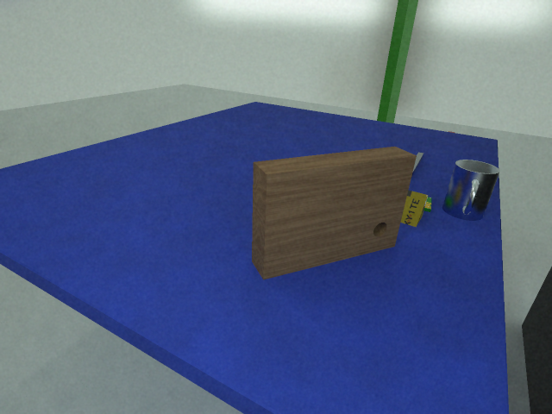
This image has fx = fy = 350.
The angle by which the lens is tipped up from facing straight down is 63 degrees.
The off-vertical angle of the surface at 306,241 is 0 degrees.
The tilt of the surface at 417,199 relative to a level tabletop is 41 degrees.
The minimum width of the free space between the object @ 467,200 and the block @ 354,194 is 149 mm.
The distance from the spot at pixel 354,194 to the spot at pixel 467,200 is 280 mm.
